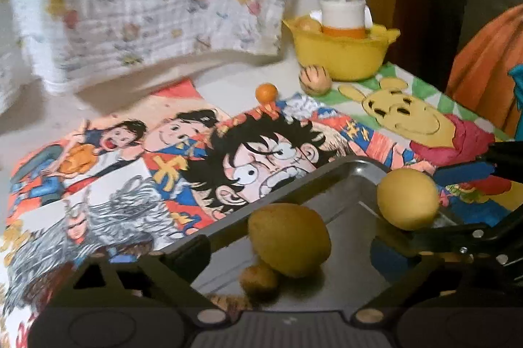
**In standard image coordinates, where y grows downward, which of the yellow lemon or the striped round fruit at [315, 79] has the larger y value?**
The yellow lemon

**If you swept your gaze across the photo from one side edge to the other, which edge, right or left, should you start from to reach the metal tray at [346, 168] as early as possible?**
Right

